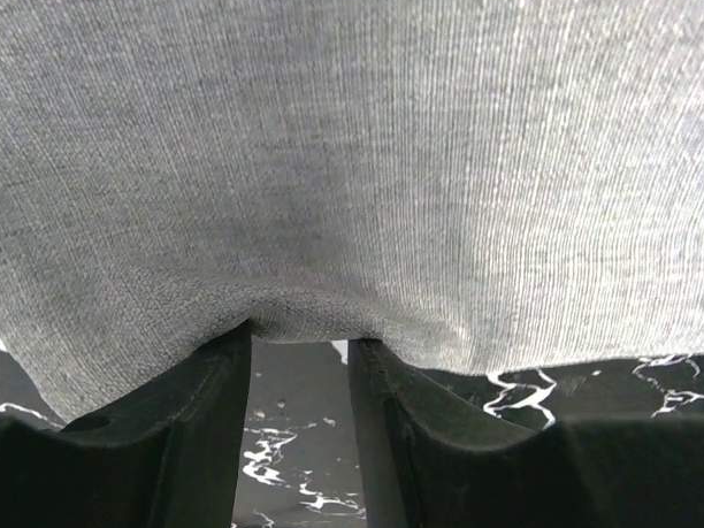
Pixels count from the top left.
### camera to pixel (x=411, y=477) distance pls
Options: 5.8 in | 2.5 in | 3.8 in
2.5 in

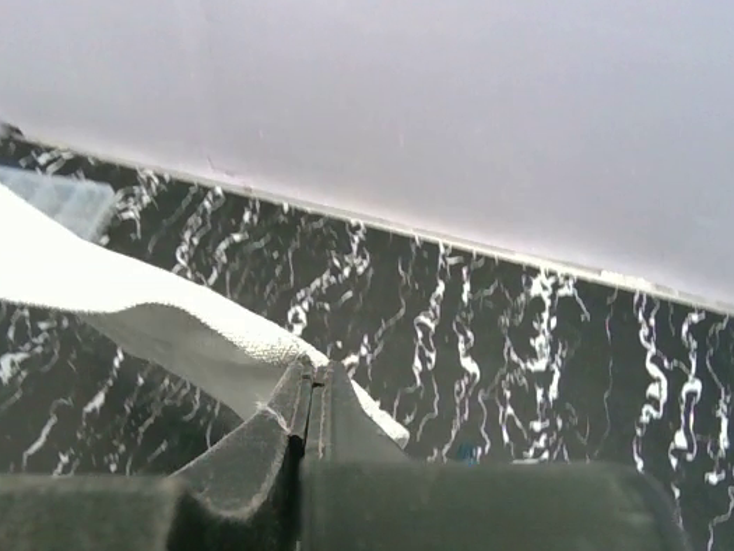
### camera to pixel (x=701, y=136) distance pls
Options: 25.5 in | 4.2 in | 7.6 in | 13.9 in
25.5 in

